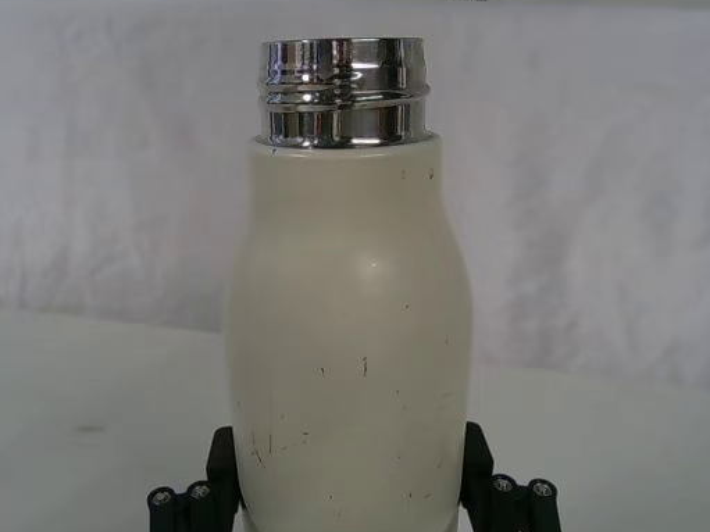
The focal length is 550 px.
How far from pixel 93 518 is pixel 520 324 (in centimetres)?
41.3

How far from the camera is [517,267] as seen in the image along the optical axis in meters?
0.538

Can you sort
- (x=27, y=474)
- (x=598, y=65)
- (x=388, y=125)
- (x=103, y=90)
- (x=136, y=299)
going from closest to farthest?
(x=388, y=125)
(x=27, y=474)
(x=598, y=65)
(x=103, y=90)
(x=136, y=299)

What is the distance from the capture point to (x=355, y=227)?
4.69 inches

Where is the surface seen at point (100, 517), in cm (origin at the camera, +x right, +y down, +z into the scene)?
(-14.4, 14.3, 30.1)

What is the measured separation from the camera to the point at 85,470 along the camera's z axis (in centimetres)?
33.5

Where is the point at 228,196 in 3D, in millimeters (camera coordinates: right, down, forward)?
(-126, -69, 540)

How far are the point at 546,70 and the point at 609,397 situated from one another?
28.3 cm

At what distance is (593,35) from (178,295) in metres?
0.466

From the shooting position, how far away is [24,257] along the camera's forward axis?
591 mm

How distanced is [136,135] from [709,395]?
1.870 feet

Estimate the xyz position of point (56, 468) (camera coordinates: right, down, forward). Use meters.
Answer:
(-0.189, 0.128, 0.334)

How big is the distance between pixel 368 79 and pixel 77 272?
1.863ft

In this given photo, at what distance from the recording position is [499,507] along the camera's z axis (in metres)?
0.145

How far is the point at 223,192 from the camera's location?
53.9cm

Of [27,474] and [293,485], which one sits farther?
[27,474]

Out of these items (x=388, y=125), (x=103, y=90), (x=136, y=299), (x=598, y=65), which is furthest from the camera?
(x=136, y=299)

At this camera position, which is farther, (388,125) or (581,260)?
(581,260)

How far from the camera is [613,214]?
20.18 inches

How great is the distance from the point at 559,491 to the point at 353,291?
0.297m

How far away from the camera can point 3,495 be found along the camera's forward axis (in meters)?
0.310

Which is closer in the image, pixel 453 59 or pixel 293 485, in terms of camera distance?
pixel 293 485

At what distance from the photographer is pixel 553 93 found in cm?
48.6
